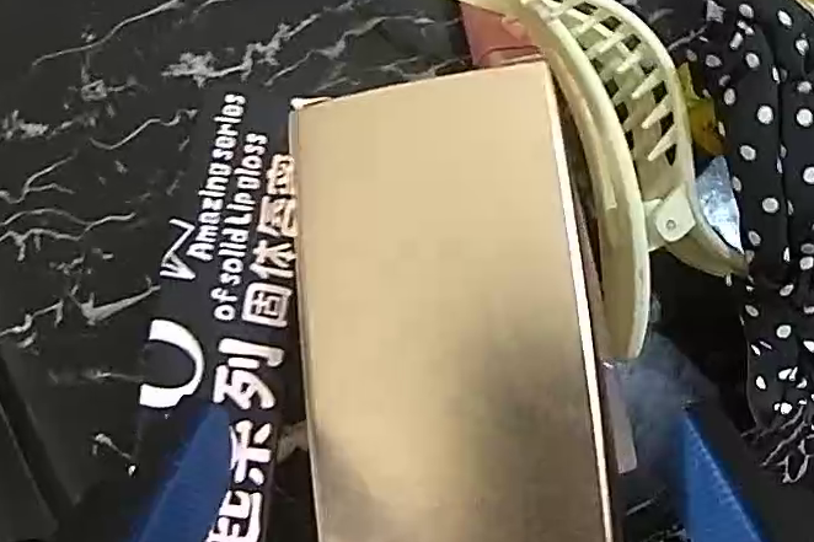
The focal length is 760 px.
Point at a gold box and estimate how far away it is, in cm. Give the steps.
Location: (448, 339)
Edge pixels: (308, 406), (598, 374)
Span in the image = sqrt((598 - 308)^2 + (406 - 374)^2) = 292 px
Actual span ≈ 4.4 cm
Distance = focal length * actual span / span in the image = 760 * 4.4 / 292 = 11.5 cm
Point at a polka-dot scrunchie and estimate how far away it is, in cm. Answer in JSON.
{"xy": [762, 51], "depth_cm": 13.3}
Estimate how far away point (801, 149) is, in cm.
13.4
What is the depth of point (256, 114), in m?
0.14
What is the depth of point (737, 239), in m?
0.15
